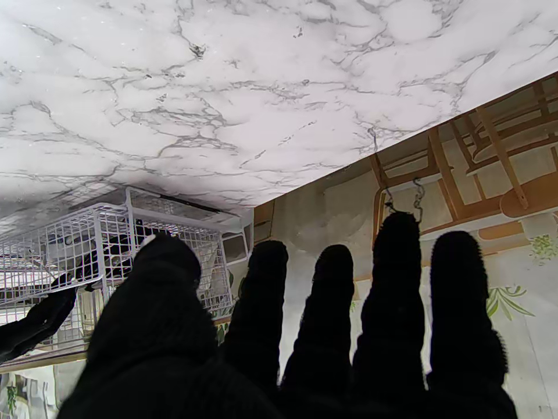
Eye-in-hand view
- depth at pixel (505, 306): 0.458 m
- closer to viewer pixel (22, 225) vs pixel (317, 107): pixel (317, 107)
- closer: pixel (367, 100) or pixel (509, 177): pixel (367, 100)
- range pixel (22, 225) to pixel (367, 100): 0.470 m
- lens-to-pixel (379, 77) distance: 0.265 m
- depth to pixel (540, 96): 0.535 m
